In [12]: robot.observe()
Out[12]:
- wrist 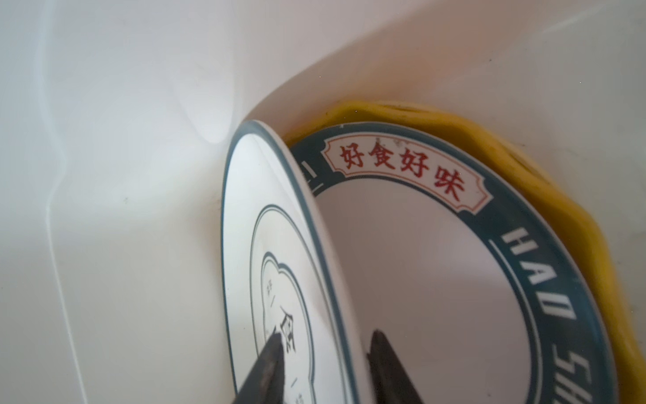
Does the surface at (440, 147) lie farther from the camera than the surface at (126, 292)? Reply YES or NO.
NO
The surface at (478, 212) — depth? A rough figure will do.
about 11 centimetres
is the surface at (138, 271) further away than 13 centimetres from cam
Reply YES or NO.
YES
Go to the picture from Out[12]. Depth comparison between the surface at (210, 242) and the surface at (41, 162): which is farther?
the surface at (210, 242)
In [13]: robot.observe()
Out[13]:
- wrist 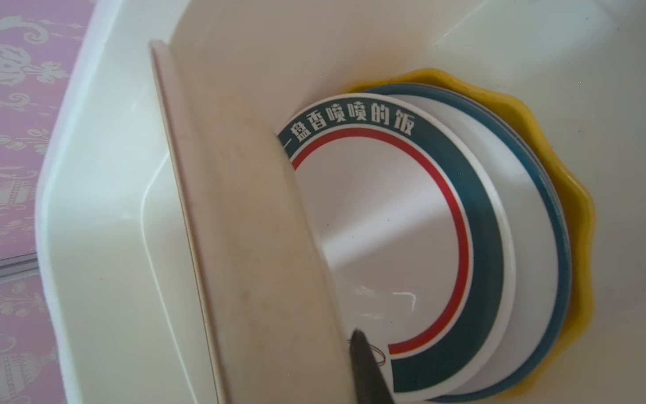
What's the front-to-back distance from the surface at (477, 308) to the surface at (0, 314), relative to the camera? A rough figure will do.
about 51 centimetres
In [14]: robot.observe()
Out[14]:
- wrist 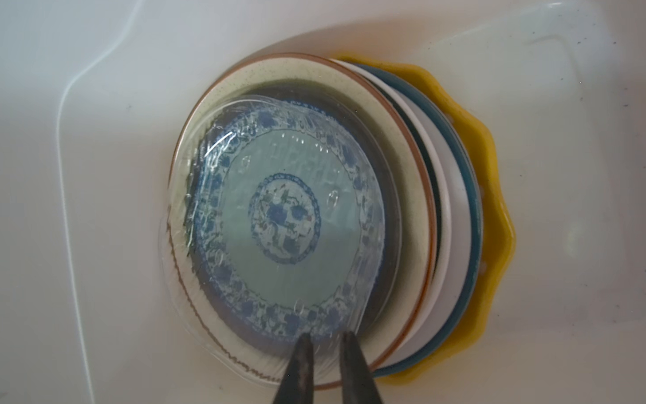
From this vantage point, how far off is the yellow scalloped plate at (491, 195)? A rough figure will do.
about 15 centimetres
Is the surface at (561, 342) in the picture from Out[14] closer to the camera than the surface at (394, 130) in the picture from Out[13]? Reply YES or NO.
NO
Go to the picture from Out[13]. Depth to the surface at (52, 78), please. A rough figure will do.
about 34 centimetres
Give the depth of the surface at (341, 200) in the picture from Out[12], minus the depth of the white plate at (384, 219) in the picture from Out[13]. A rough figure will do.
-3 centimetres
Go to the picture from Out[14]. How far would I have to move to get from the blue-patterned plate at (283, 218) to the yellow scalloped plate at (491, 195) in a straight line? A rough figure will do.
about 12 centimetres
